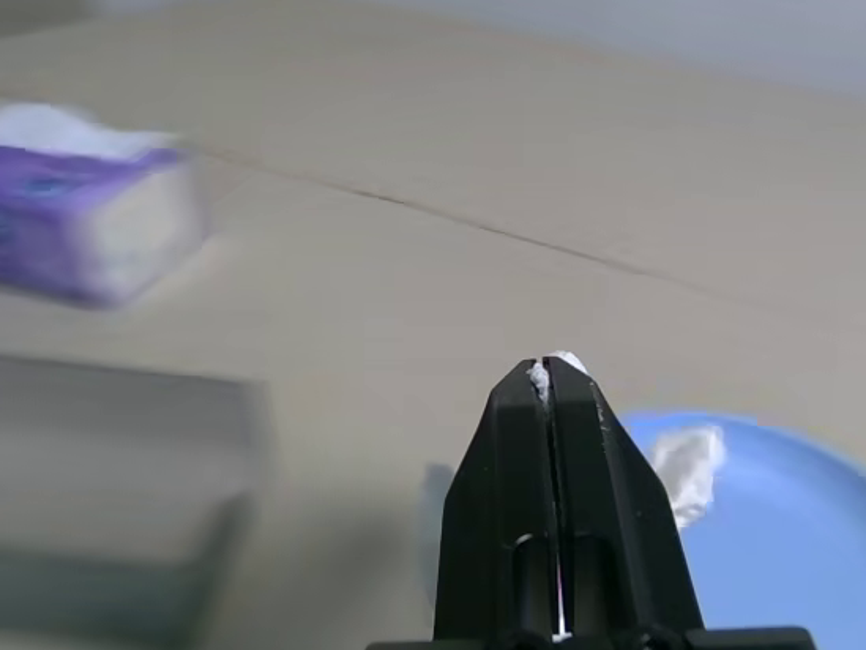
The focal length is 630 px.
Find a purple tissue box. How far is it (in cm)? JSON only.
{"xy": [92, 227], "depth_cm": 33.4}
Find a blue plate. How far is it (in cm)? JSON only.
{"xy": [805, 543], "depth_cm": 26.4}
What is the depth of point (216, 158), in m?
0.515
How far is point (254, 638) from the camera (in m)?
0.223
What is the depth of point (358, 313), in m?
0.378
